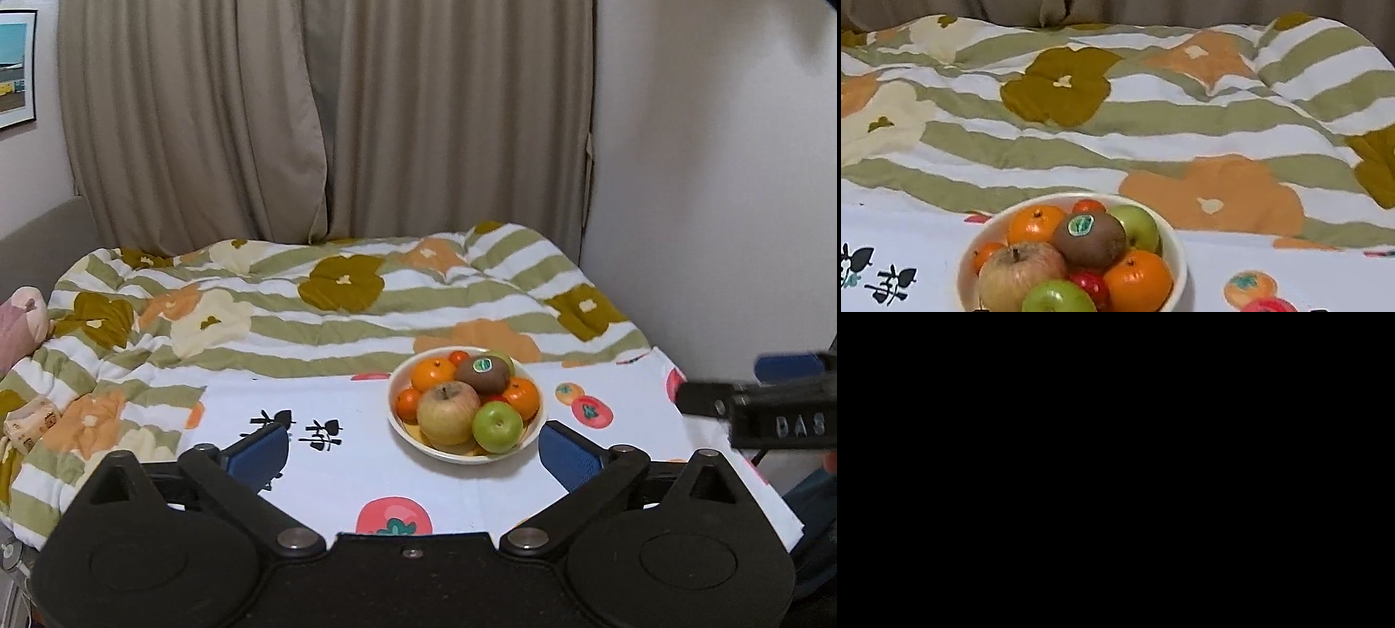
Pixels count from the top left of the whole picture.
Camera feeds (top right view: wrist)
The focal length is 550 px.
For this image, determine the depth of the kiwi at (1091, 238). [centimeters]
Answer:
It's about 42.6 centimeters away.
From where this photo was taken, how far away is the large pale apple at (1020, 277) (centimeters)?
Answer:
The depth is 40.1 centimeters.
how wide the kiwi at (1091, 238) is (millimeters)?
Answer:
52 millimeters, roughly.
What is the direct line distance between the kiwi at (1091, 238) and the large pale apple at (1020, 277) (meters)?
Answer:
Just about 0.063 meters.
